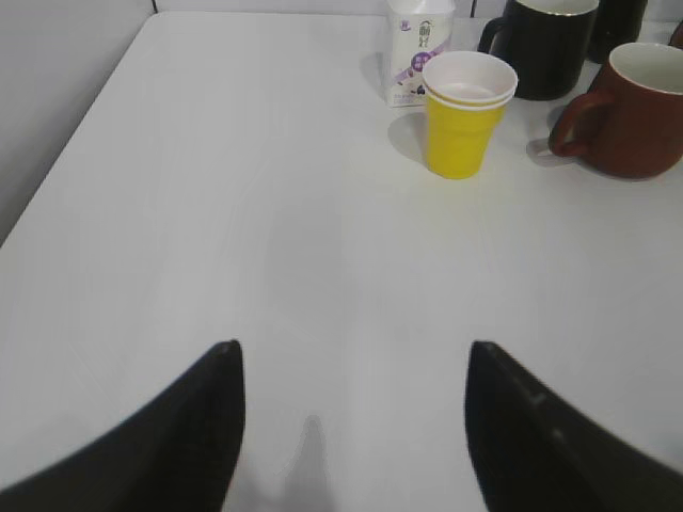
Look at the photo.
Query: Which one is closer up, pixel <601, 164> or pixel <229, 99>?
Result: Pixel <601, 164>
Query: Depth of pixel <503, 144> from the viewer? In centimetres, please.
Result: 47.8 cm
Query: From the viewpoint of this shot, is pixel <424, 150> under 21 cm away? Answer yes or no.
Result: No
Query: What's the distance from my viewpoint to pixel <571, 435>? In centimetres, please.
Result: 7.8 cm
